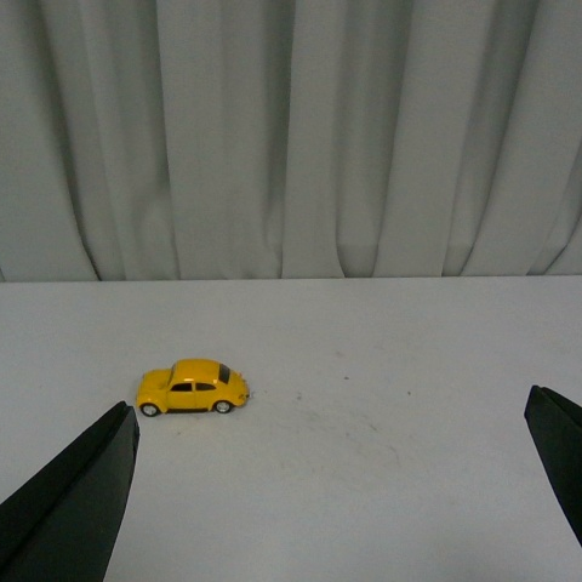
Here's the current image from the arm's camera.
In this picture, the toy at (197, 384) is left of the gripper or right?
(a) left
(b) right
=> (a) left
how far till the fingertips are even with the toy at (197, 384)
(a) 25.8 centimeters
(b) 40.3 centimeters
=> (a) 25.8 centimeters
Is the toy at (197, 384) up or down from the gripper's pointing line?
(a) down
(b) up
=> (a) down
